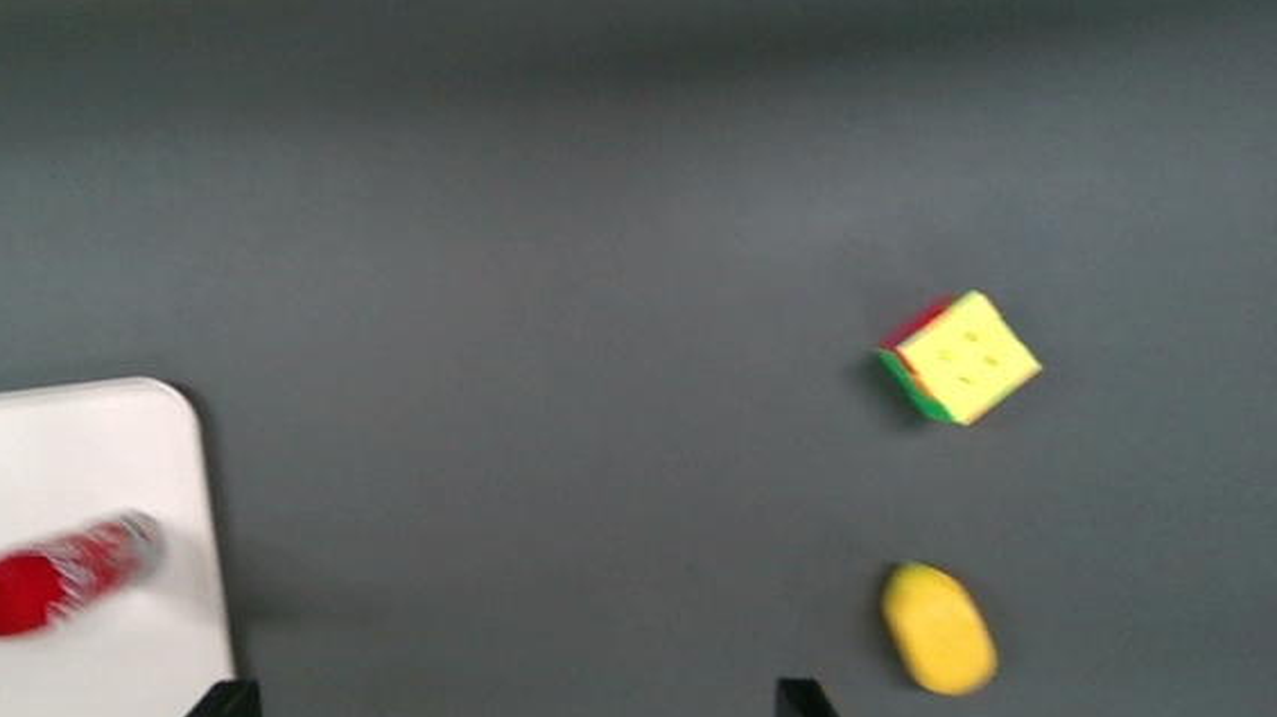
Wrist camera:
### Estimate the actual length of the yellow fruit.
3.3 in

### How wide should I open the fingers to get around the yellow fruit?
2.1 in

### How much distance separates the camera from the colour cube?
19.8 in

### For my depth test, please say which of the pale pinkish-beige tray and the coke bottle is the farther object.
The pale pinkish-beige tray

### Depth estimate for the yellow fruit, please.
20.5 in

